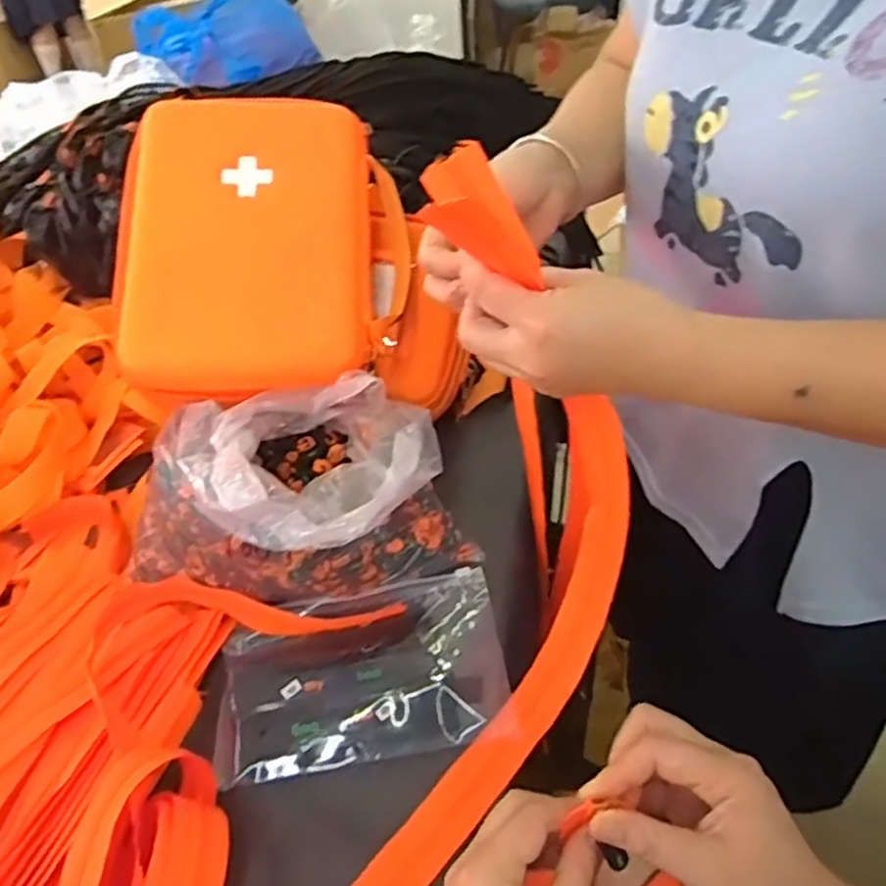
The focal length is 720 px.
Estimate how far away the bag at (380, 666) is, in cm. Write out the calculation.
Edges: (218, 717), (502, 651)
True size ~ 20.3 cm
Size in pixels = sqrt((502 - 218)**2 + (717 - 651)**2) = 292 px
Depth = focal length * true size / size in pixels = 720 * 20.3 / 292 = 50.1 cm
